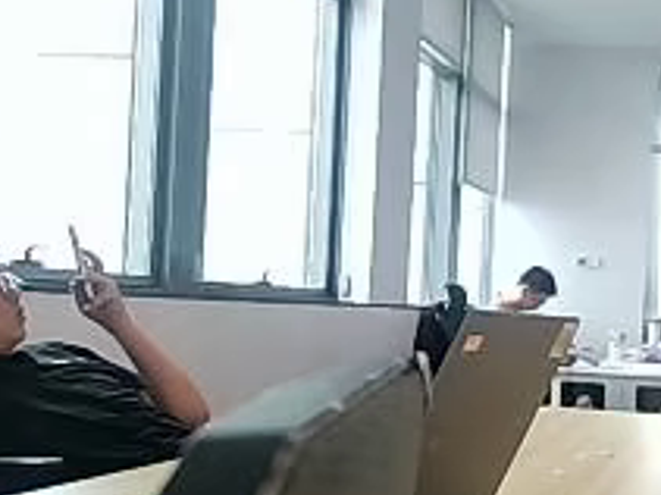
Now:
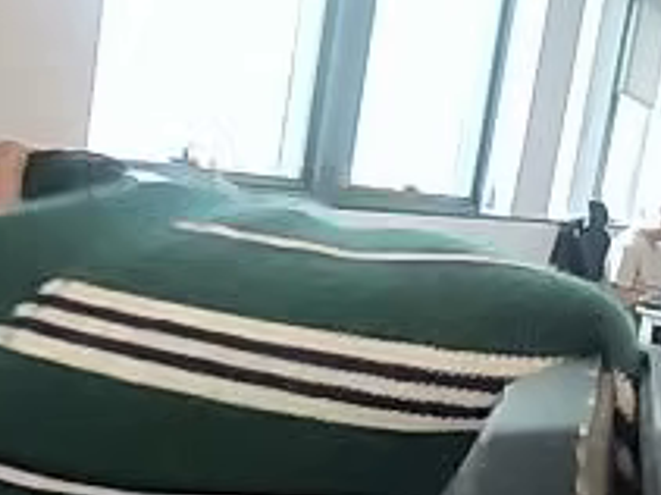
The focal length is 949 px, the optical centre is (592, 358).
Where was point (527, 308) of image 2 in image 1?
moved
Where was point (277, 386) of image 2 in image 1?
out of view
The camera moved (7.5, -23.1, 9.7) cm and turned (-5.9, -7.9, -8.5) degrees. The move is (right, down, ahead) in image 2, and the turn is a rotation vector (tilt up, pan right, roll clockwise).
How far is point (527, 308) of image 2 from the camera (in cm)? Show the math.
Same point in image 1: it moved, so can't triangulate
Depth by eye: about 10.8 cm
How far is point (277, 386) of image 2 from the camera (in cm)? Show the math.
Same point in image 1: out of view, so can't triangulate
Depth by eye: about 11.2 cm
